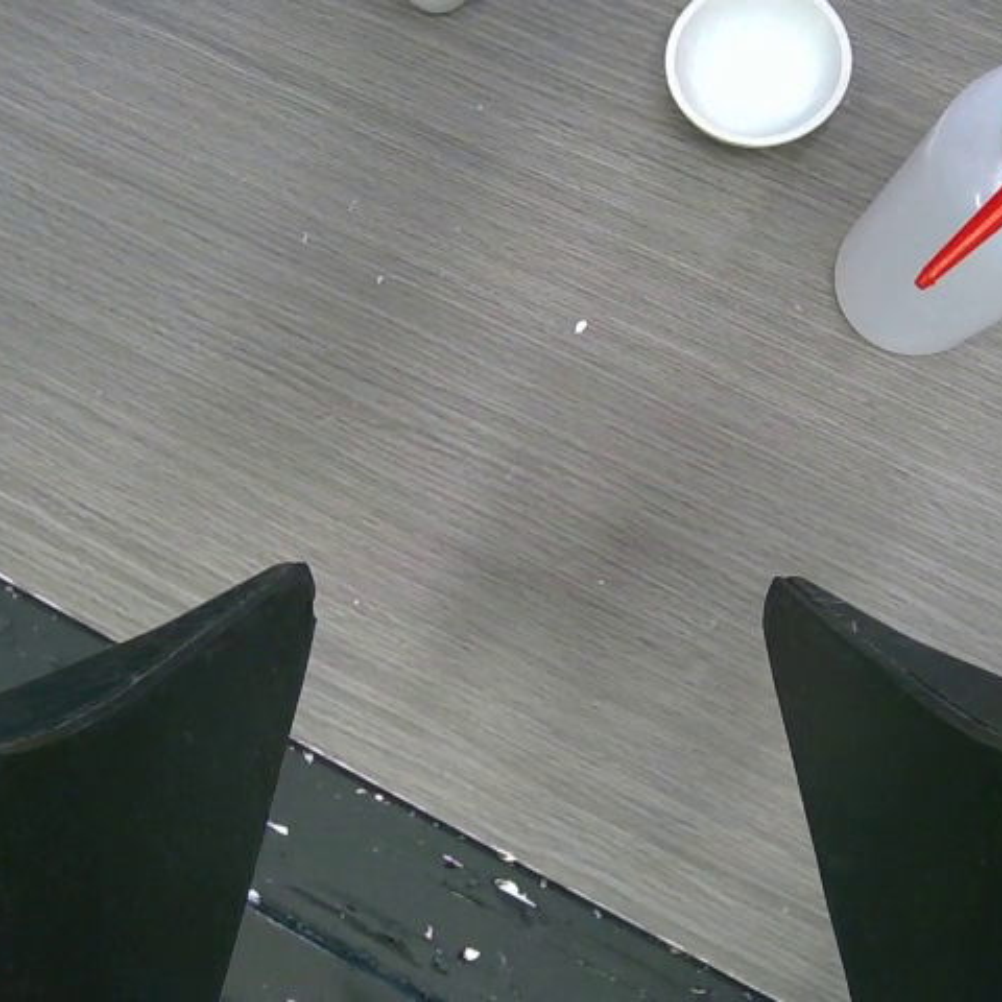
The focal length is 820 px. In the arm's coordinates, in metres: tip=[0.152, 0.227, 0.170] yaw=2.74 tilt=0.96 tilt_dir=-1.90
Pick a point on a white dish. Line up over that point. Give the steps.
White dish: at (758, 67)
Going straight down, the gripper lands at: (581, 584)
Error right in the picture ≈ 0.065 m
Error up in the picture ≈ 0.192 m
Picture right, in the arm's axes = (cos(yaw), sin(yaw)) = (cos(2.74), sin(2.74)) = (-0.920, 0.391)
Picture up, in the arm's axes = (-sin(yaw), cos(yaw)) = (-0.391, -0.920)
Move = error right × picture right + error up × picture up = 0.065 × (-0.920, 0.391) + 0.192 × (-0.391, -0.920) = (-0.135, -0.151) m
New position = tip + move = (0.152, 0.227) + (-0.135, -0.151) = (0.017, 0.076) m
Length of the move = √((-0.135)² + (-0.151)²) = 0.203 m
Lined up before moving (within 0.02 m)? 0.203 ≥ 0.02, so no
